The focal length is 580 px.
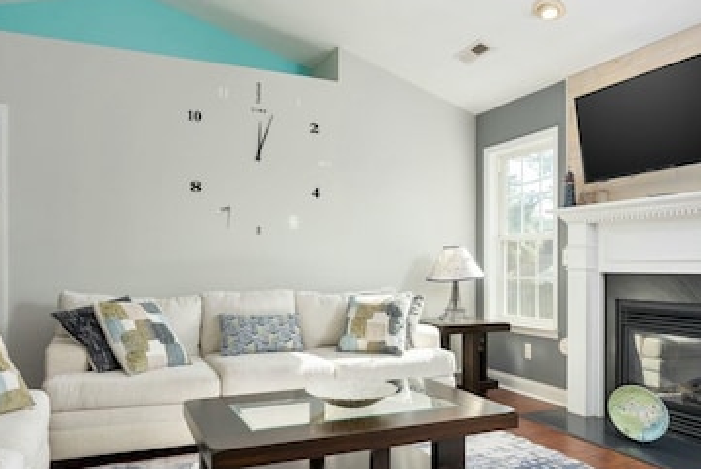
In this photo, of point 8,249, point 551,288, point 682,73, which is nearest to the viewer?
point 682,73

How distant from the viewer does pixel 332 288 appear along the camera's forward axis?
4.61 metres

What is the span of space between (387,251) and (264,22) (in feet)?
6.60

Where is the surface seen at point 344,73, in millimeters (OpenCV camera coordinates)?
(-41, -1274, 4729)

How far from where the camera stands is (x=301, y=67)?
5.09 m

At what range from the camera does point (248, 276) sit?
4.35m

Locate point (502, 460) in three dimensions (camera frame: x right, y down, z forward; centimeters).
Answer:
(80, 118, 292)

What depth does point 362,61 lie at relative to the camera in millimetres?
4800

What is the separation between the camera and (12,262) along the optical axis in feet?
12.2

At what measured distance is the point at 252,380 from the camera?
3.31 m

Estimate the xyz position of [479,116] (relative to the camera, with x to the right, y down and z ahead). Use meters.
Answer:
(1.15, -1.04, 5.20)

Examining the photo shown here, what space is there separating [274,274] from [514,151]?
2217 mm

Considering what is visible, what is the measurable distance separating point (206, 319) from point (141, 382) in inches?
35.1

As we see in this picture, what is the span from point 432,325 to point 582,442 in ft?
4.60

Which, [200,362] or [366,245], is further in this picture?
[366,245]

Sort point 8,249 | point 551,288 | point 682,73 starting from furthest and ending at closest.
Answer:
point 551,288 → point 8,249 → point 682,73

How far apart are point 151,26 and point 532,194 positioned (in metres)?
3.27

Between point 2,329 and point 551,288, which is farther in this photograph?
point 551,288

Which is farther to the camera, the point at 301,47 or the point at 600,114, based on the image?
the point at 301,47

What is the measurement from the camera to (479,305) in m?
5.11

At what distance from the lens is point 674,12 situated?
3287 millimetres

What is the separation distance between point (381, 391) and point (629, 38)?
270 cm

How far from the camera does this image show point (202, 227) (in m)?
4.23
